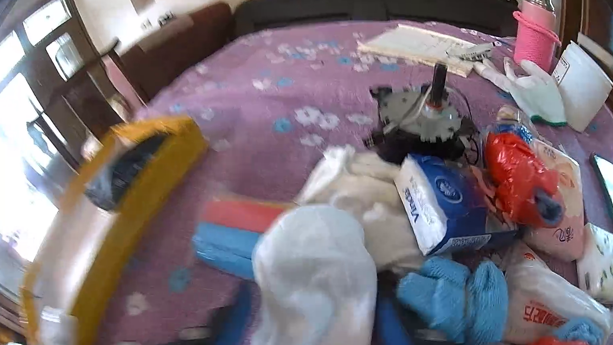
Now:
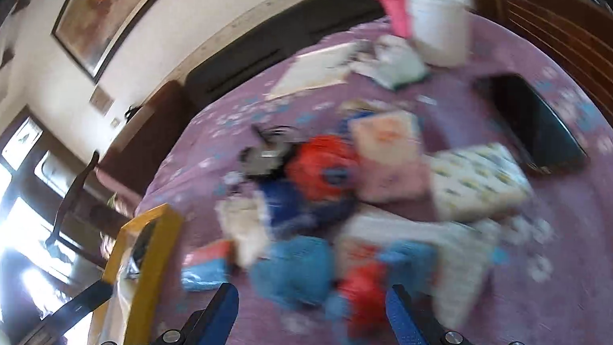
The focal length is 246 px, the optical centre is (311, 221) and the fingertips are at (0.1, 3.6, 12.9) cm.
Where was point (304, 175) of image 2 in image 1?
[508, 181]
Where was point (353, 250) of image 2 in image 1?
[527, 305]
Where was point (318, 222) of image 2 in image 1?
[483, 248]
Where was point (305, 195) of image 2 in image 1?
[491, 204]
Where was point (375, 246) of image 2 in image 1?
[554, 312]
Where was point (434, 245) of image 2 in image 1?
[604, 332]
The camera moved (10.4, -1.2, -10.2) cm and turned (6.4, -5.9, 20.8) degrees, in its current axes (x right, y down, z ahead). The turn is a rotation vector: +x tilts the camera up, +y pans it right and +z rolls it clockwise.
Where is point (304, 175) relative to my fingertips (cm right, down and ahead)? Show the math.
Same point in image 1: (508, 181)
Lens distortion: too large to triangulate
Depth ≈ 18.7 cm
Right of the camera = (x − centre x) × depth ÷ focal length = (304 − 311) × 18.7 ÷ 246 = -0.5 cm
Down from the camera = (y − centre y) × depth ÷ focal length = (175 − 221) × 18.7 ÷ 246 = -3.5 cm
From the fingertips = (right, down, depth) − fingertips = (-0.5, -3.5, 18.7) − (0.1, 3.6, 12.9) = (-0.6, -7.1, 5.8) cm
Is that point where the fingertips would close? no
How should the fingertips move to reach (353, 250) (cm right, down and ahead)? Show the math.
Same point in image 1: (527, 305)
Lens distortion: too large to triangulate
Depth ≈ 17.2 cm
Right of the camera = (x − centre x) × depth ÷ focal length = (353 − 311) × 17.2 ÷ 246 = 2.9 cm
Down from the camera = (y − centre y) × depth ÷ focal length = (250 − 221) × 17.2 ÷ 246 = 2.0 cm
From the fingertips = (right, down, depth) − fingertips = (2.9, 2.0, 17.2) − (0.1, 3.6, 12.9) = (2.8, -1.6, 4.3) cm
Is that point where the fingertips would close? no
